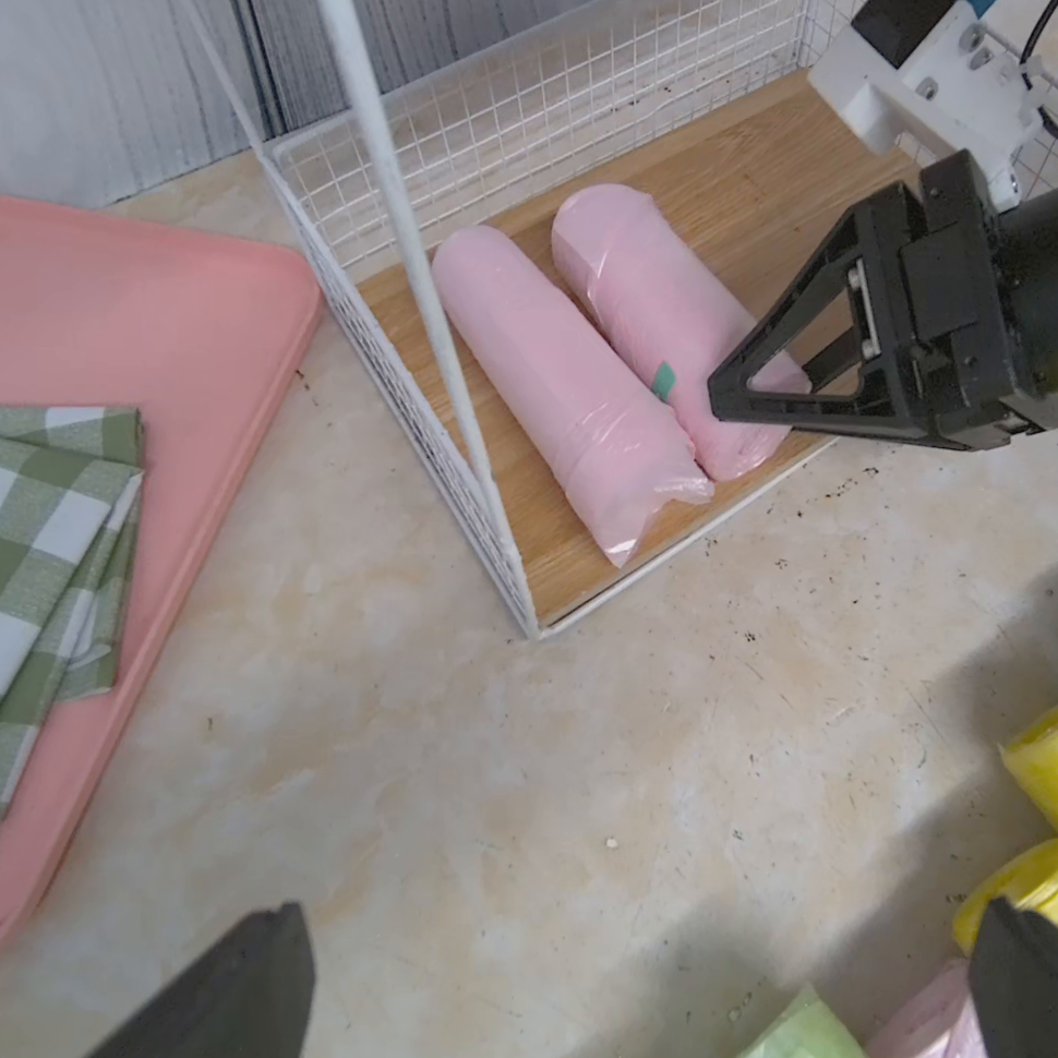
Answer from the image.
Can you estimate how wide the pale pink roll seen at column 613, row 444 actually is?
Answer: approximately 4.3cm
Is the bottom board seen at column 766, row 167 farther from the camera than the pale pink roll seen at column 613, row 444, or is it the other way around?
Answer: the bottom board
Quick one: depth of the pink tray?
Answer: approximately 34.9cm
